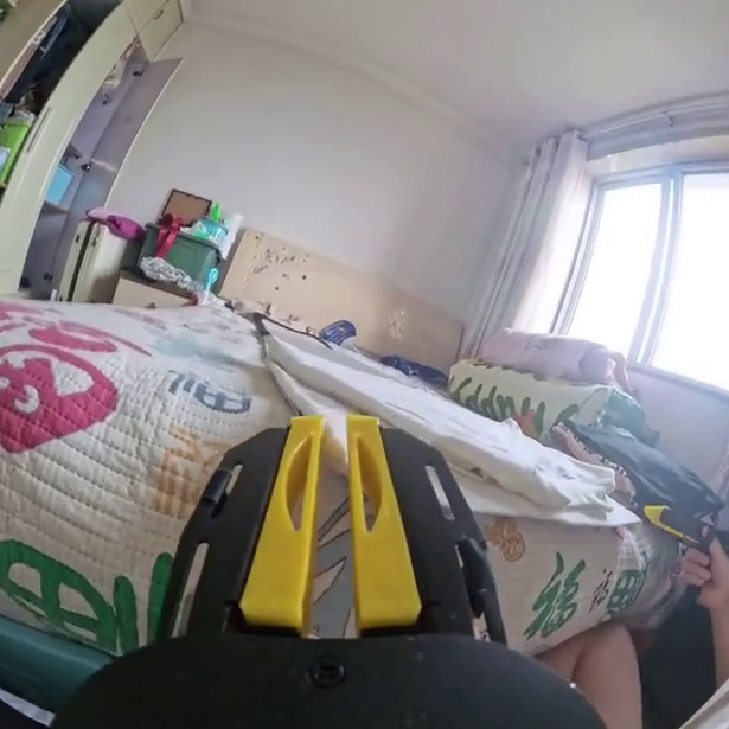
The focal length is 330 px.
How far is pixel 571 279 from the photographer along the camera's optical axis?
2803mm

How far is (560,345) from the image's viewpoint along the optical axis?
177.4 centimetres

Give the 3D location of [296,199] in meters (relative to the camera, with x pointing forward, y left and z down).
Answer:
(2.992, 0.617, -1.595)

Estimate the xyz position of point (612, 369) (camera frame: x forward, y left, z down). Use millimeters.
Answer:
(1492, -1299, -17)

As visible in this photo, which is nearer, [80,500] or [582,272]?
[80,500]

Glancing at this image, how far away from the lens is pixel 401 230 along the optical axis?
10.941 ft

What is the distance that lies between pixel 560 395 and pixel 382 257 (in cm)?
232.2

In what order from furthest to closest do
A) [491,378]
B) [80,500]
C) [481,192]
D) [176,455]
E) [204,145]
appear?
[481,192]
[204,145]
[491,378]
[176,455]
[80,500]

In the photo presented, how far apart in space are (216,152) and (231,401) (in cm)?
336.9

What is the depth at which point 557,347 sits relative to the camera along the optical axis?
178.1 centimetres

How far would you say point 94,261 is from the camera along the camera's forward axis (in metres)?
2.024

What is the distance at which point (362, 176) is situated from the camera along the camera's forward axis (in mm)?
3124

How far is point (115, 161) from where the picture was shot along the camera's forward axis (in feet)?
7.596

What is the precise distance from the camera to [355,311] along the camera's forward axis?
325.5cm

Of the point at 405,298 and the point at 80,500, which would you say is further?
the point at 405,298

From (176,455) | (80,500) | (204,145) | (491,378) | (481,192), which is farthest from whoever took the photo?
(481,192)

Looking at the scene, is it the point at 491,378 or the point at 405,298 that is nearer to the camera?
the point at 491,378

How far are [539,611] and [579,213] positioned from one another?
355.2 cm

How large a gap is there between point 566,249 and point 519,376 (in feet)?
5.850

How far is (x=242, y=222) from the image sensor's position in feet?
9.416

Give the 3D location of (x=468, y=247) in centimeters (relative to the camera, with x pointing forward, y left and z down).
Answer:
(357.3, -116.7, -132.4)

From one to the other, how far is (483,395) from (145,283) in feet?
7.891

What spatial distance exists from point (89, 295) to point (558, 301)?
404.0 centimetres
